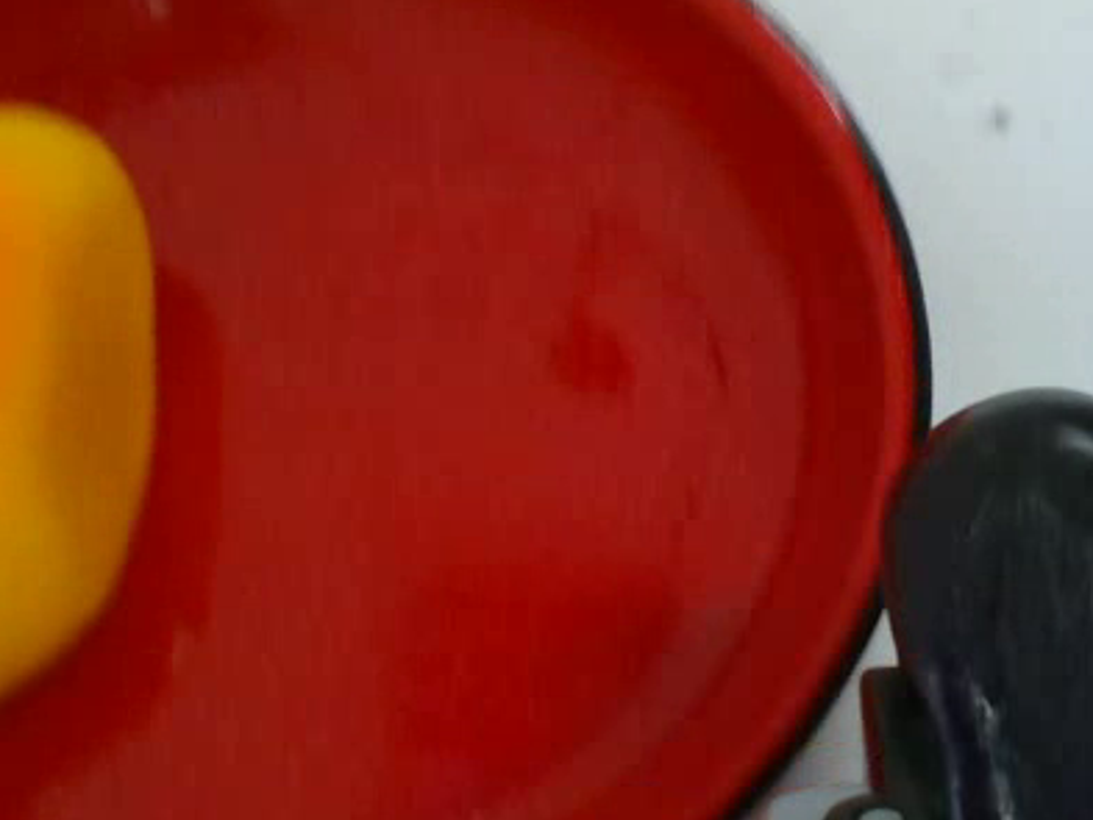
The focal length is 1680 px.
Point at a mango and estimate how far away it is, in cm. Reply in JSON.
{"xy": [4, 396], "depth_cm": 28.3}
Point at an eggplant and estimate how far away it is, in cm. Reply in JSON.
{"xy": [1061, 679], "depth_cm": 18.2}
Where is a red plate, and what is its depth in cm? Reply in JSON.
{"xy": [465, 454], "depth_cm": 32.4}
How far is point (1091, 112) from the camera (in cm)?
35.6
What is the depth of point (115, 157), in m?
0.321
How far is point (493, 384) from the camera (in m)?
0.329
